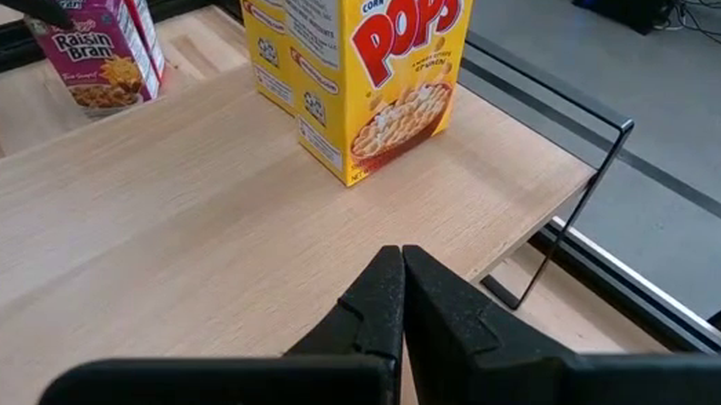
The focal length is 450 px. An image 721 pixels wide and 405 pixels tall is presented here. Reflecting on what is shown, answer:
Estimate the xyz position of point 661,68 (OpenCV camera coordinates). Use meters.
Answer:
(1.407, -0.630, 2.055)

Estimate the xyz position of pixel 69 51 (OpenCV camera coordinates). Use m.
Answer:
(-0.271, -0.141, 0.410)

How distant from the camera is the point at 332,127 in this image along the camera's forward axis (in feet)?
0.633

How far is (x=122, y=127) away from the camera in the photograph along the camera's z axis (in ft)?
0.785

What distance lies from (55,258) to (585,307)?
33.7 centimetres

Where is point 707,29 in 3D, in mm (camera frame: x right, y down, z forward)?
(1835, -915, 2307)

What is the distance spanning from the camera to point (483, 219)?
20.5cm

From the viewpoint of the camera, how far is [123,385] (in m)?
0.036

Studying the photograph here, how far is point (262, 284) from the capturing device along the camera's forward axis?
7.15 inches

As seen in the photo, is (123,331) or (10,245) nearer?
(123,331)

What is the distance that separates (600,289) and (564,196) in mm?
168

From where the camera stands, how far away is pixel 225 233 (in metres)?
0.197

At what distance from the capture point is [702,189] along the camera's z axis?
156.0 centimetres

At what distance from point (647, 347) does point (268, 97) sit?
1.018 feet

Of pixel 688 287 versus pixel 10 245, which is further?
pixel 688 287

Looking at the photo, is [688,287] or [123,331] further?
[688,287]

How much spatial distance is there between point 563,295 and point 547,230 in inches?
2.10

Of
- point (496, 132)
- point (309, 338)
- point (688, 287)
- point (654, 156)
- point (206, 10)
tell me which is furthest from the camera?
point (654, 156)

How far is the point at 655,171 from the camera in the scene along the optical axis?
161.6 cm

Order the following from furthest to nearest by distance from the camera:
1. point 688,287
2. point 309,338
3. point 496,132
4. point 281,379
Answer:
point 688,287
point 496,132
point 309,338
point 281,379

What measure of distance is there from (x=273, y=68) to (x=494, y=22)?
2.334 metres

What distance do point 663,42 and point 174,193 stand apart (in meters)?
2.699

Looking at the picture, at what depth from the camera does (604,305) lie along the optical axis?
339 mm
